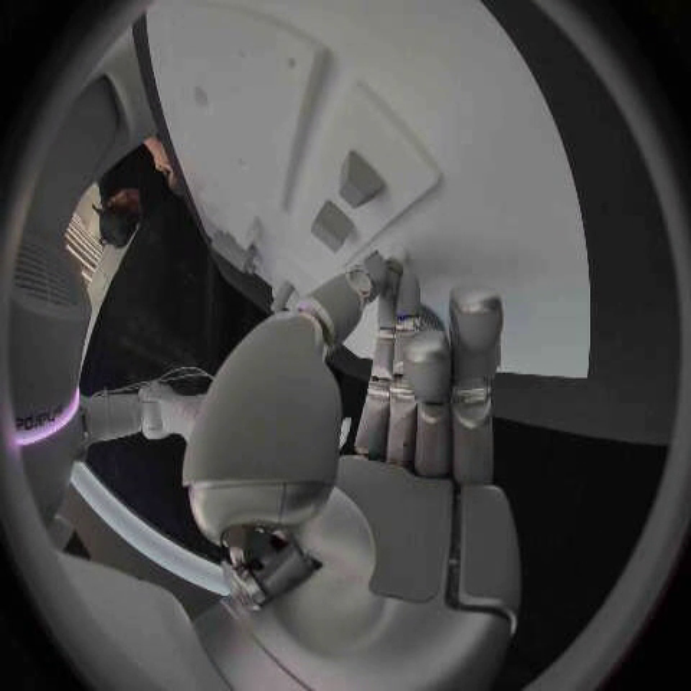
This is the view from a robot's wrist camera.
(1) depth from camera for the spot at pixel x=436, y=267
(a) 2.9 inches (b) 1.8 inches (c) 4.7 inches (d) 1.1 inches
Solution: (c)
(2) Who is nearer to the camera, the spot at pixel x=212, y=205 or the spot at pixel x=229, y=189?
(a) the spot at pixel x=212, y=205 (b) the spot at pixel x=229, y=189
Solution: (b)
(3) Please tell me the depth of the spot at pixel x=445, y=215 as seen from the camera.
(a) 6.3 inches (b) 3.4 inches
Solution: (b)
